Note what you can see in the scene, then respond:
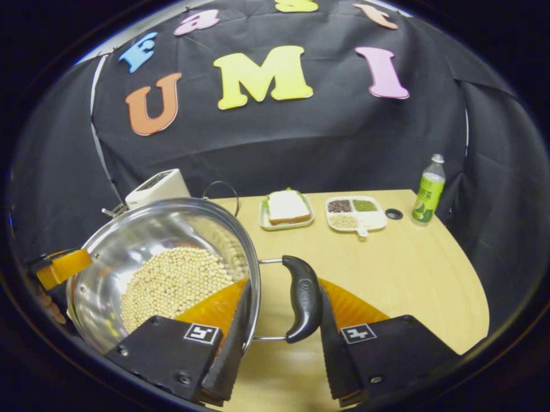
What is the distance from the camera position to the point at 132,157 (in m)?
0.666

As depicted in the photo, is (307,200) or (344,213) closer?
(344,213)

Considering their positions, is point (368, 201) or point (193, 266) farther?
point (368, 201)

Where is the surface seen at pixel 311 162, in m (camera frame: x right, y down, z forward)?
(0.140, -0.193, 0.688)

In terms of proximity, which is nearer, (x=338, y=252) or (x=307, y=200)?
(x=338, y=252)

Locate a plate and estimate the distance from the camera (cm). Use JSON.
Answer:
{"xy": [286, 226], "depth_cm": 47.3}

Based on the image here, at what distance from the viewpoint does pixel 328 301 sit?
0.322ft

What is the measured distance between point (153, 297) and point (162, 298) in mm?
17

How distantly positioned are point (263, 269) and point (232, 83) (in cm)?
71.8

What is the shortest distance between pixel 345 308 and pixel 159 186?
1.845 feet

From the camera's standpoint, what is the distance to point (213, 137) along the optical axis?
661mm

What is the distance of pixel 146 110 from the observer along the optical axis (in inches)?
21.50

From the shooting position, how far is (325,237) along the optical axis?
0.430 m

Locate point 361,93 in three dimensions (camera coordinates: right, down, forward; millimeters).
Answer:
(312, -474, 503)

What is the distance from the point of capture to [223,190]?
0.774 metres

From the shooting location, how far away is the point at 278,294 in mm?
304

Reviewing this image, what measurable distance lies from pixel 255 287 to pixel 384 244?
1.210 ft

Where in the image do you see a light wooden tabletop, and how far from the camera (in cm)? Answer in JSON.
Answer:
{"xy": [399, 269], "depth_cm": 29.8}

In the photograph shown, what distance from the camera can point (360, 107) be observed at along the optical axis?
0.537 m
